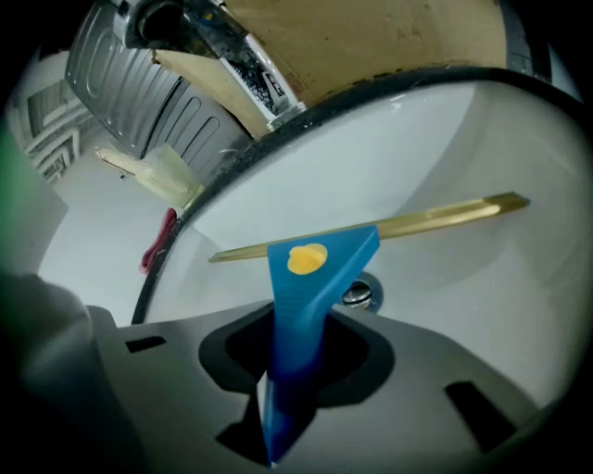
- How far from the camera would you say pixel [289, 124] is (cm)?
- 9.5 cm.
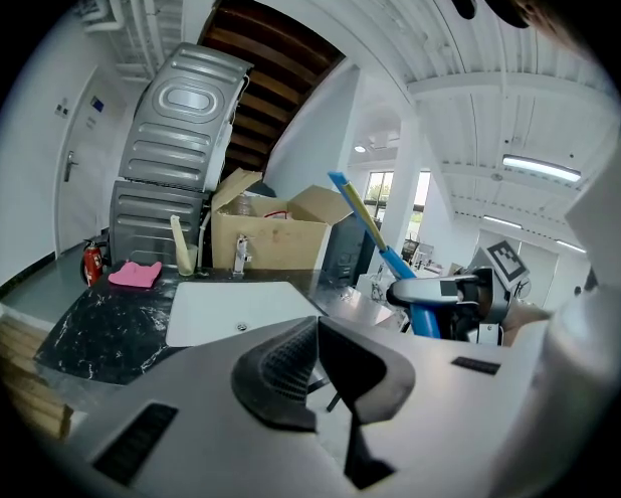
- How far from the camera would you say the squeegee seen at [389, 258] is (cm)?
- 18.2 cm.
